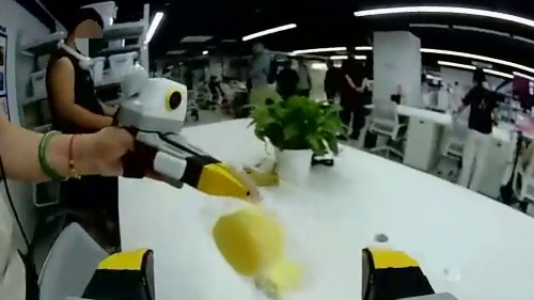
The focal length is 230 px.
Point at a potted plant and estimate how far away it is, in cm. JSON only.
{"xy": [301, 127], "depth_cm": 76.3}
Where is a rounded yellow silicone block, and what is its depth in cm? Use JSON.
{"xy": [249, 236], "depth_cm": 21.2}
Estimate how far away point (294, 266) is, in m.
0.403
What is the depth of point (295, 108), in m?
0.752
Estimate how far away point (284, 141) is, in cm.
79.6
